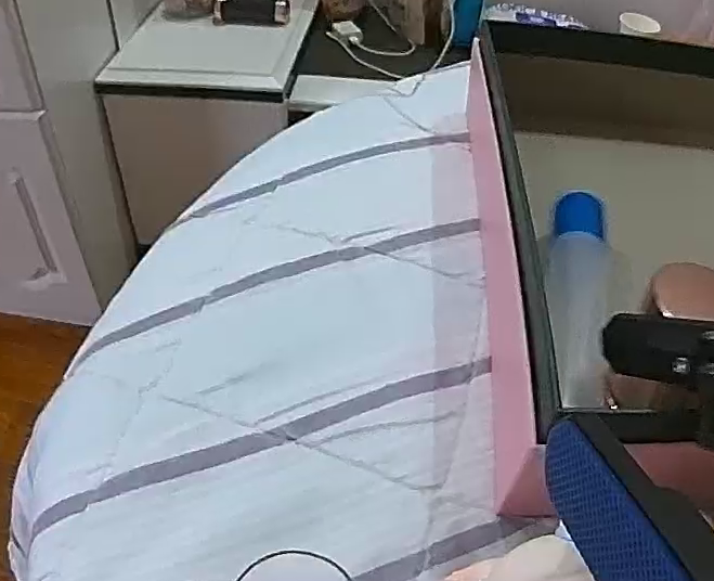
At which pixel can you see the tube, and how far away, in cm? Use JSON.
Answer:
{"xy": [580, 261], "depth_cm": 25.0}

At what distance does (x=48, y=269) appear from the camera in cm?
102.7

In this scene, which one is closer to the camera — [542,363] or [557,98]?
[542,363]

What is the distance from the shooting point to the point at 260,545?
0.639 ft

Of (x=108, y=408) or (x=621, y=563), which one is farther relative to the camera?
(x=108, y=408)

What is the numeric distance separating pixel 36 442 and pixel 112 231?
0.911 m

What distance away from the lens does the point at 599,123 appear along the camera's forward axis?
352mm

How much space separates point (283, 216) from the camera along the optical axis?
30.0 centimetres

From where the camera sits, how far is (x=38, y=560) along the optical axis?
189 mm

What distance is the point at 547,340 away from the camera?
0.190 meters

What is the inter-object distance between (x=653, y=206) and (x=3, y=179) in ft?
2.924

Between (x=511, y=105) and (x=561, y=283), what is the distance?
0.461 feet

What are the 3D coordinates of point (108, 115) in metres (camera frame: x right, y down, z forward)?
(-0.386, -0.272, 0.968)

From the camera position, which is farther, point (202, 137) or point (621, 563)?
point (202, 137)

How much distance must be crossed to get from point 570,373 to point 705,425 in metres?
0.075

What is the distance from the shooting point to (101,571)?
0.604ft

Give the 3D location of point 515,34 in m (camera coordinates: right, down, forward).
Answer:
(0.086, -0.132, 0.327)

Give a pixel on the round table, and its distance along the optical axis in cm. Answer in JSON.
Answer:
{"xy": [257, 382], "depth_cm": 23.8}

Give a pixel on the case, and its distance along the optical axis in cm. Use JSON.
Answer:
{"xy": [696, 289], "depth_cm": 20.3}

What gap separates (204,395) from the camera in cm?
23.2
